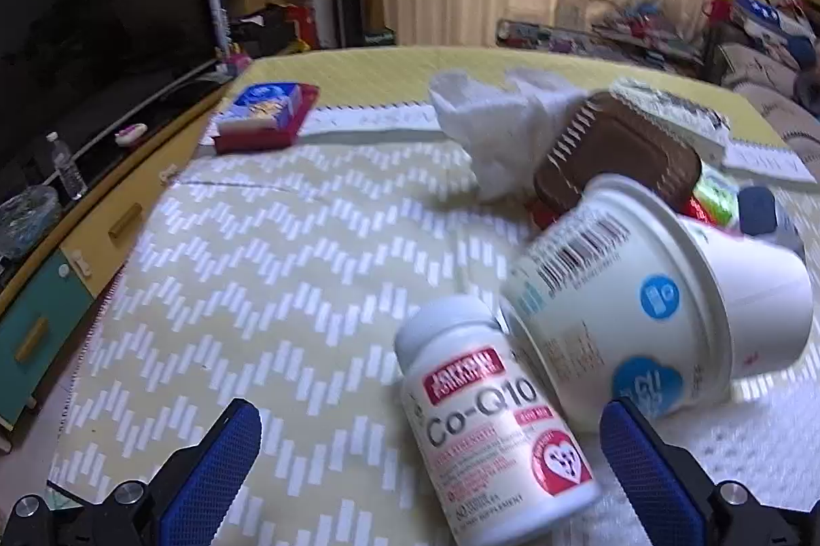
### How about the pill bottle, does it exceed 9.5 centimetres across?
Nope.

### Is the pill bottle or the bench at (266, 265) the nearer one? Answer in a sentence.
Comparing the pill bottle and the bench, the smaller distance from the camera belongs to the pill bottle.

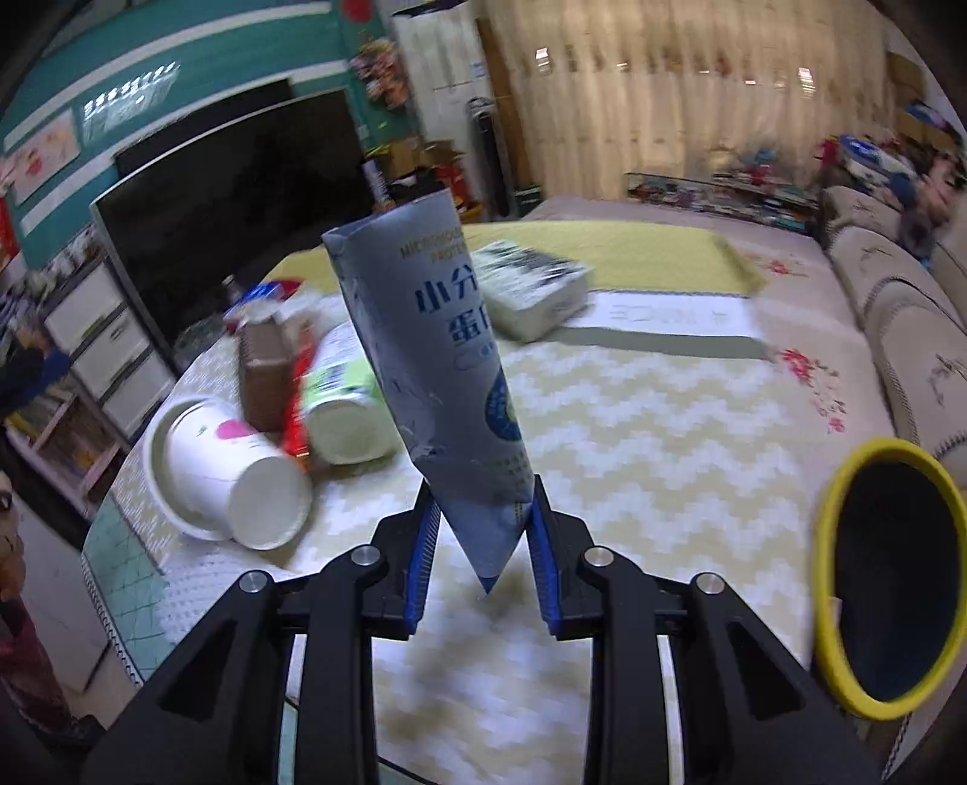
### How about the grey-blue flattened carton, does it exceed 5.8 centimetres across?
Nope.

